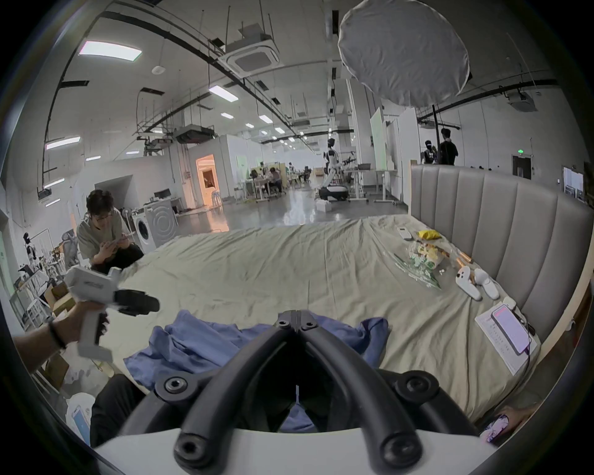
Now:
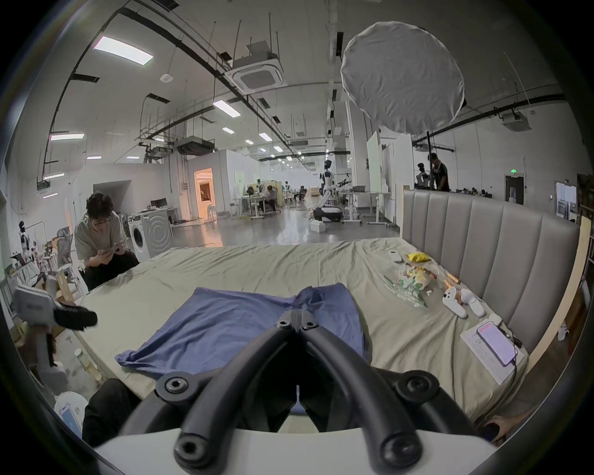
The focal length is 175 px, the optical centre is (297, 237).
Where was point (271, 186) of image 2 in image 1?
[274, 168]
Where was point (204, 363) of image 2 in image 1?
[207, 353]
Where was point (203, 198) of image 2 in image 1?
[207, 185]
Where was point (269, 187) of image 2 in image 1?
[272, 169]
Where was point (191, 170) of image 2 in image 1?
[192, 159]
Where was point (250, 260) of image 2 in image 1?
[254, 243]
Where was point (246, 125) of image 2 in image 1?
[245, 108]
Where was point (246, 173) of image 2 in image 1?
[249, 156]
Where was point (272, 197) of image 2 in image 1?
[276, 179]
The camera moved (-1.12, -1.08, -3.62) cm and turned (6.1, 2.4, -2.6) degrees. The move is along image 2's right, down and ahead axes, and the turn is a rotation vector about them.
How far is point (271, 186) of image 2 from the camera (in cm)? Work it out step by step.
Same point in image 1: (274, 168)
Lens distortion: small
Corrected for the turn = (274, 168) rotated by (-6.1, -2.4, 2.6) degrees = (270, 187)
Parallax in x = 270 - 271 = -1 px, too small to triangulate
Depth by eye ≈ 640.3 cm
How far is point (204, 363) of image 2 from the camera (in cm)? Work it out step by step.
Same point in image 1: (207, 353)
Lens distortion: too large to triangulate
Depth by eye ≈ 32.8 cm
